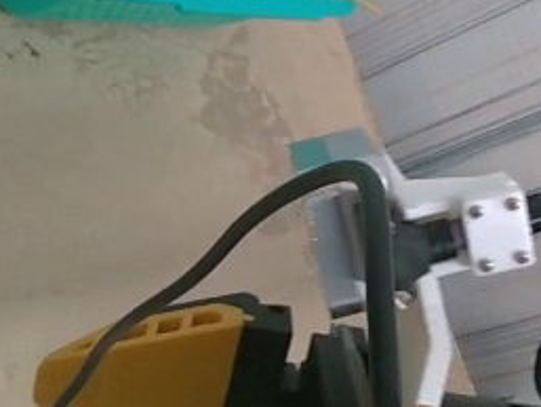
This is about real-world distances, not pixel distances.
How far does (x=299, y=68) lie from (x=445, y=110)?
0.18m

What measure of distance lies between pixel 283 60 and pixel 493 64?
220 mm

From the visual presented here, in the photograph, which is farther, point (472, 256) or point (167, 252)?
point (167, 252)

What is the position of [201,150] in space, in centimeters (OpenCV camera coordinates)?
(-4.6, -3.7, 57.0)

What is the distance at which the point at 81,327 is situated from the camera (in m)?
0.46

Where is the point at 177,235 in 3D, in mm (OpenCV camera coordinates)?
(-56, 19, 529)

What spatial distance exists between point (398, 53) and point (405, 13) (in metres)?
0.04

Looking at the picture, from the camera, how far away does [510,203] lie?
192 mm

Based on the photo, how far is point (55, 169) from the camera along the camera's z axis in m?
0.47

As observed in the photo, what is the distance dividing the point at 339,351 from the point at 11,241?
24.3 cm

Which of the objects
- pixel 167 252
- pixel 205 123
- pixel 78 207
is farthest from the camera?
pixel 205 123

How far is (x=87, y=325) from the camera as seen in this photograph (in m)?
0.46

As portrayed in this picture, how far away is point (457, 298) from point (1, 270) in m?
0.52

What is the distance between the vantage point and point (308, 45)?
72.0 cm

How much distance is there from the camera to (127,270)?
0.49 metres

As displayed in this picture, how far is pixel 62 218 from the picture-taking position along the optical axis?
0.47 metres

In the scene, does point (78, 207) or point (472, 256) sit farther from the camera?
point (78, 207)

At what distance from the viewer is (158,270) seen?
508 mm

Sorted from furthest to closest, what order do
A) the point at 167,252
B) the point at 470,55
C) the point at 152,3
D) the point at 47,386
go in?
the point at 470,55 > the point at 167,252 > the point at 152,3 > the point at 47,386

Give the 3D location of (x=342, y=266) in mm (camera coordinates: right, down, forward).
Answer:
(18, 15, 202)

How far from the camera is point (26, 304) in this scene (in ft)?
1.42

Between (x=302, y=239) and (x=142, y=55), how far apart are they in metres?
0.18

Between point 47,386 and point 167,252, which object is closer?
point 47,386
